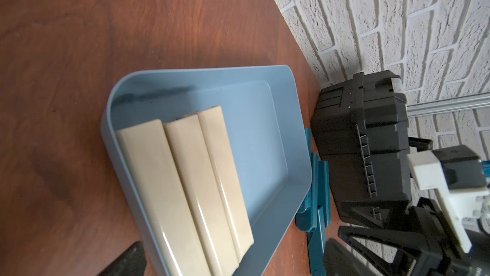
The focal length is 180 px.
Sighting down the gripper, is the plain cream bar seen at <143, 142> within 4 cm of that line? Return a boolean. false
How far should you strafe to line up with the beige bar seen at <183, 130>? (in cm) 3.7 cm left
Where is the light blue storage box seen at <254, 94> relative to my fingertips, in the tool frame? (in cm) 2.4 cm right; 2.2 cm up; 20.5 cm forward
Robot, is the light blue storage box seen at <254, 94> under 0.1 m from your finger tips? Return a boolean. false
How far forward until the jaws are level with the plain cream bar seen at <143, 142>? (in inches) 1.1 in
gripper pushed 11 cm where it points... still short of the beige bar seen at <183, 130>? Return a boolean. false
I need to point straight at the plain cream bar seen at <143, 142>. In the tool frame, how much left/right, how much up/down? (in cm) 5.3 cm left; 4.0 cm up
